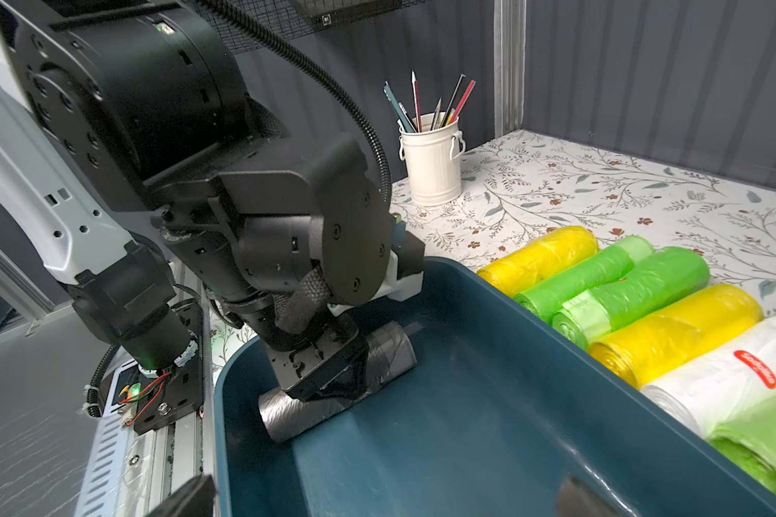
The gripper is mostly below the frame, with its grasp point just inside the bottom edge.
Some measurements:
Query: Would a move to the left bring the gripper in line with the white roll at (740, 372)? (Y/N)
Result: N
Query: Distance the end effector must still advance to come level with the white roll at (740, 372), in cm? Reply in plain English.
Result: Roughly 12.9 cm.
